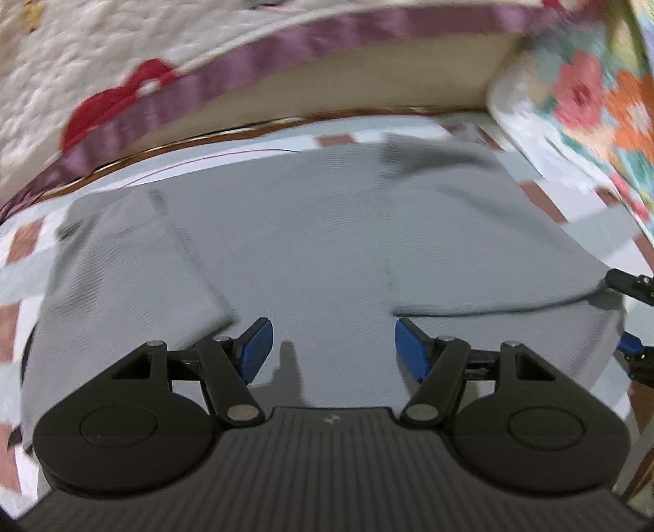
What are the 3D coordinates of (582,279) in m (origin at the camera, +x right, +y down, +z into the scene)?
(0.248, 0.025, 0.222)

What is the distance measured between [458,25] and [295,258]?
36.6cm

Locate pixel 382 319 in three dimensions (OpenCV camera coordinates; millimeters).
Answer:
(37, 46, 207)

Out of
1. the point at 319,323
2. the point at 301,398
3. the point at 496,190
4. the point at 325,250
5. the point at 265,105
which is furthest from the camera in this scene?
the point at 265,105

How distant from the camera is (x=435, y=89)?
15.40 inches

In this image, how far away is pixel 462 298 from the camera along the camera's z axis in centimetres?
21.9

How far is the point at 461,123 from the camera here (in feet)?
1.290

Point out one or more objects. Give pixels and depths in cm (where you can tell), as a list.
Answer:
- checked sheet [25,254]
- floral quilt [593,94]
- beige panel [368,90]: 37.0 cm
- grey knitted garment [307,246]: 24.4 cm

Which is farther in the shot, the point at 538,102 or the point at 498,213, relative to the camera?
the point at 538,102

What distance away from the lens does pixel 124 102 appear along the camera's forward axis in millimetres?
265

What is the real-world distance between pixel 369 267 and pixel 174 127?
0.293m

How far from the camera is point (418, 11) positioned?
10.76 inches

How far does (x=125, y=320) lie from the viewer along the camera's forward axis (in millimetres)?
177

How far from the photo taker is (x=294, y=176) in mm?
297

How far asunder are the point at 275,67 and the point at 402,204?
0.215 meters

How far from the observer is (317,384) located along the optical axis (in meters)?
0.177

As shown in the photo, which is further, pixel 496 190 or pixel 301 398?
pixel 496 190

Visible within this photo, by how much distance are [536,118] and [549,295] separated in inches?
14.24
